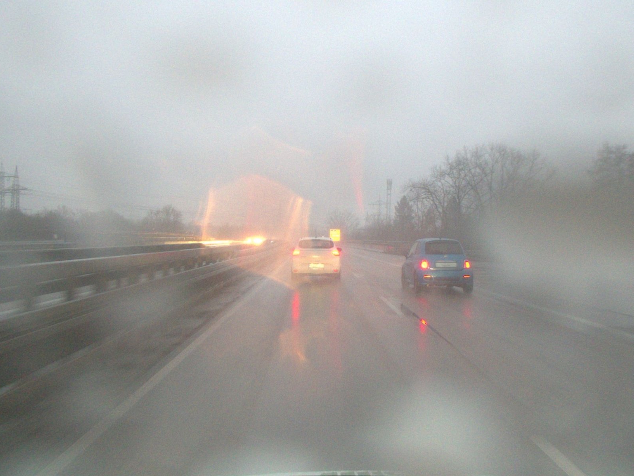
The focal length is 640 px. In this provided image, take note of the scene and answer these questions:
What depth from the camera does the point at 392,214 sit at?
1659 centimetres

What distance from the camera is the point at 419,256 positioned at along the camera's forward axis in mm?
16760

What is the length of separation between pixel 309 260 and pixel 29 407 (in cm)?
1531

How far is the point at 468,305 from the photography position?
1648 cm

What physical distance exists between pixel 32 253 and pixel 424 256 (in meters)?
10.1

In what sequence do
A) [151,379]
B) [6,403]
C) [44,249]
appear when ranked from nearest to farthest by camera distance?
[6,403]
[151,379]
[44,249]

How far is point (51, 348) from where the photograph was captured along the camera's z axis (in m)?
8.09

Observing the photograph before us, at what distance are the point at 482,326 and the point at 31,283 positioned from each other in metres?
12.2

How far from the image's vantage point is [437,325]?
1652 cm

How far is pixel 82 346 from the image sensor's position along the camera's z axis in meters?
8.26

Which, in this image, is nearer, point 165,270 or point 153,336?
point 153,336

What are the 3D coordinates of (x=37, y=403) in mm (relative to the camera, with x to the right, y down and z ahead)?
(-2579, 1460, 6021)

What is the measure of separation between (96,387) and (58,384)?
392mm

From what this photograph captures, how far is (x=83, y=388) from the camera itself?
6.38 m

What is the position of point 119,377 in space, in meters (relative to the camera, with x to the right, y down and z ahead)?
(-2.14, 1.44, 7.00)

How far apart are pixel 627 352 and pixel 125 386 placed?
21.3ft

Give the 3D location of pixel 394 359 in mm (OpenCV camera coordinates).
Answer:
(970, 1460, 8015)

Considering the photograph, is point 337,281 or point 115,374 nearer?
point 115,374

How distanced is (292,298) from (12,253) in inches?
495

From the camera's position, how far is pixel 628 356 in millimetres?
8216

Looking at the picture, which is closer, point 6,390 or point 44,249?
point 6,390

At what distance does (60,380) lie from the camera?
6.75 metres

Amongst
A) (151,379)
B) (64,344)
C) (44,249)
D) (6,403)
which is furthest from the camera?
(44,249)
